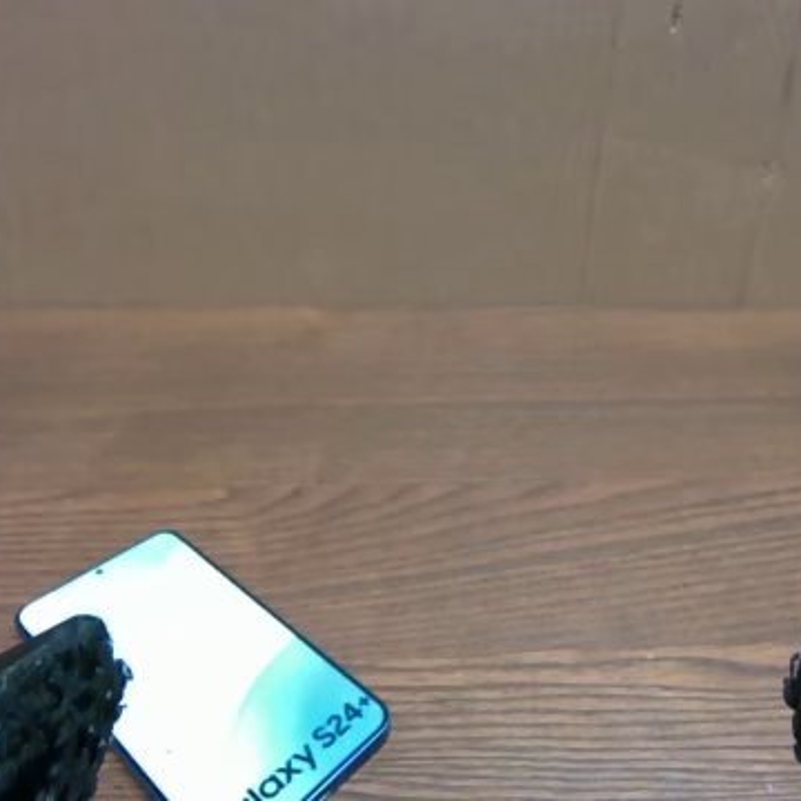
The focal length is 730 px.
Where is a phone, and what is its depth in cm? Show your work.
Location: (250, 724)
Endpoints: (131, 762), (261, 604)
Size in the image = sqrt((261 - 131)^2 + (762 - 604)^2) = 205 px
Actual size ≈ 7.5 cm
Depth = focal length * actual size / size in the image = 730 * 7.5 / 205 = 26.7 cm
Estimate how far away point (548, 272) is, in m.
0.626
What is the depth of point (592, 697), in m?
0.288
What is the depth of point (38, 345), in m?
0.538
